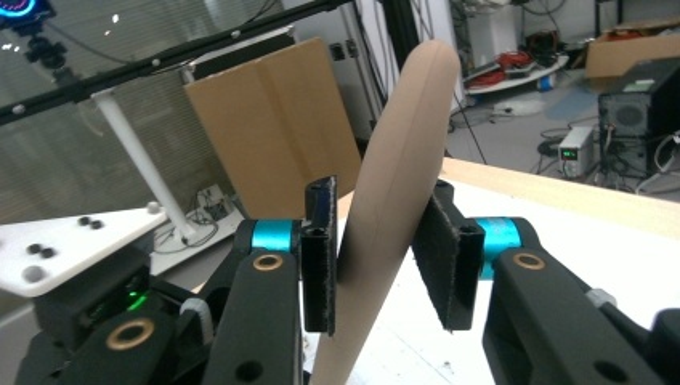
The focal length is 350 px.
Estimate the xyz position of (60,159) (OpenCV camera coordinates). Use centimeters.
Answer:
(-171.2, -19.8, 211.8)

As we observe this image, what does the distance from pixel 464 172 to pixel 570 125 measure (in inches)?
72.11

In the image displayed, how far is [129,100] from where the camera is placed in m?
2.167

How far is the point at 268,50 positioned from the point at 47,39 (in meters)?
1.272

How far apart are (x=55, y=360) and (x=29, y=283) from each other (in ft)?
0.145

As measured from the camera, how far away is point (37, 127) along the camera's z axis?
6.661 feet

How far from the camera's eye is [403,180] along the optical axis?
0.083 metres

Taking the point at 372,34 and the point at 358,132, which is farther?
the point at 358,132

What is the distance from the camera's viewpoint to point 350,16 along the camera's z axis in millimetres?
2035

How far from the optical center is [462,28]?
2.884 m

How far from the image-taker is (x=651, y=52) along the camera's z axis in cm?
189.0

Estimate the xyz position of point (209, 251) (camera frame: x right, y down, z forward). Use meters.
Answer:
(-0.796, 0.361, 2.126)

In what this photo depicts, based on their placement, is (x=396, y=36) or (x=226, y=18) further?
(x=226, y=18)

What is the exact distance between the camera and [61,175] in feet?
7.030

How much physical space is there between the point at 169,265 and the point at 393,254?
2180mm

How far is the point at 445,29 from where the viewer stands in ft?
7.674

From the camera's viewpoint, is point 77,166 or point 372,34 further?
point 77,166

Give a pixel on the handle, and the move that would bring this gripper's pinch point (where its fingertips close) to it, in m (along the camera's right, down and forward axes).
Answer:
[393,217], offset (0.004, 0.000, -0.026)
